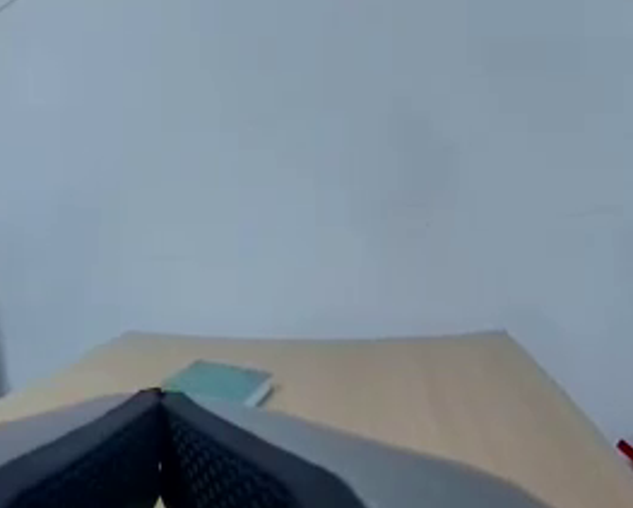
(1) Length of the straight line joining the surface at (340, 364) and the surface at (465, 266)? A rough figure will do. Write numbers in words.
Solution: Thirty-seven centimetres
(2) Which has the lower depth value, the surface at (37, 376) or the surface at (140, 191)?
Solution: The surface at (140, 191)
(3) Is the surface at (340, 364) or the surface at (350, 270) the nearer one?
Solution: The surface at (340, 364)
